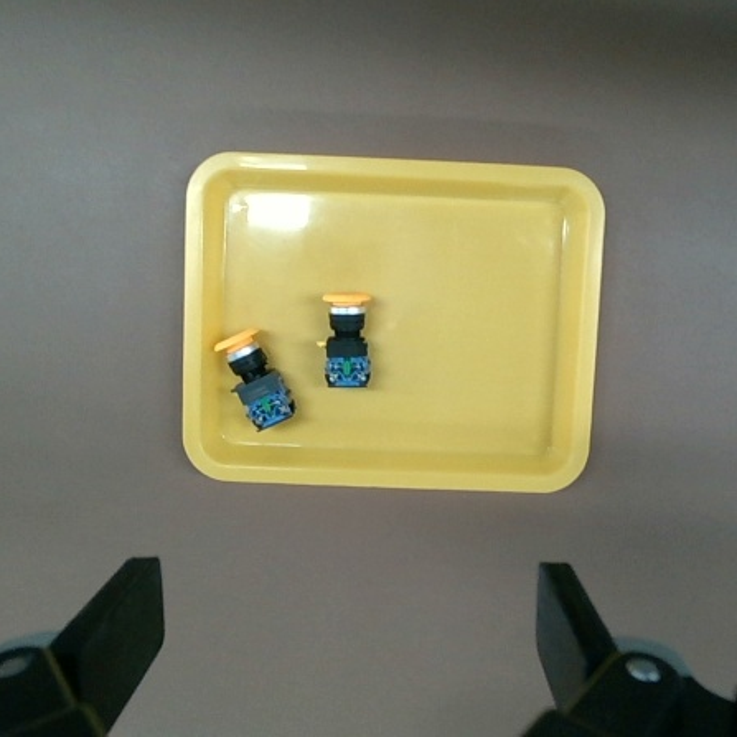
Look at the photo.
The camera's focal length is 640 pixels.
Prompt: Robot self-check: advance 60 cm in gripper direction; still short of the yellow tray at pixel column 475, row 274? True or false?
Response: false

Prompt: gripper has to go right for the yellow tray? True or false?
Response: true

Prompt: Please tell me how far I should go up or down in the gripper frame to center on the yellow tray.
Response: Roughly 7.4 cm up.

